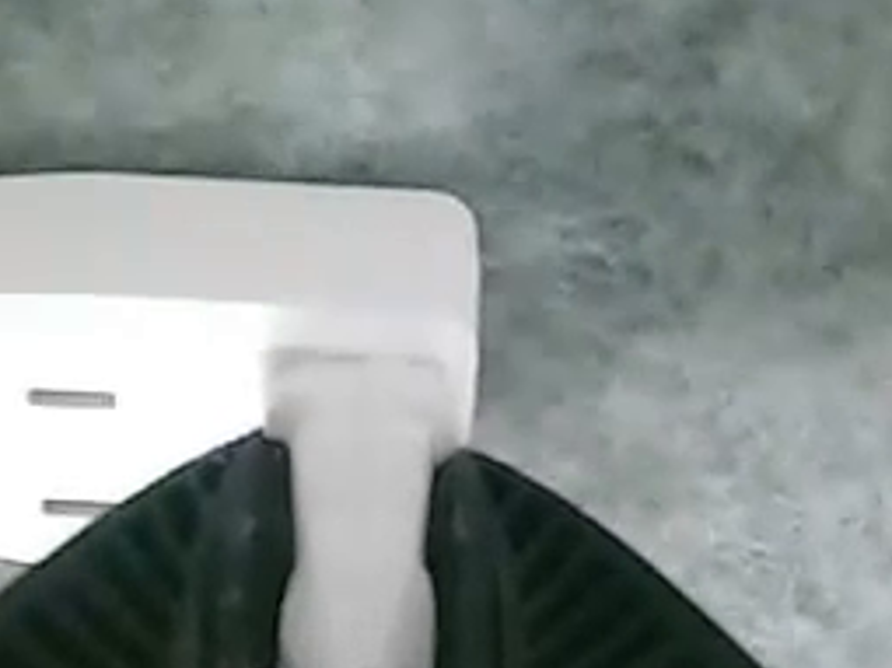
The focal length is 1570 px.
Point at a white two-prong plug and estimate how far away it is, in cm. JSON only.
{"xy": [355, 466], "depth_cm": 12.0}
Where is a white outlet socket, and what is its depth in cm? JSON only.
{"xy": [145, 337], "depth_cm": 12.5}
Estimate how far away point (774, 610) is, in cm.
15.8
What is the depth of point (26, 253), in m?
0.126
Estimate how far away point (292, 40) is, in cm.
12.6
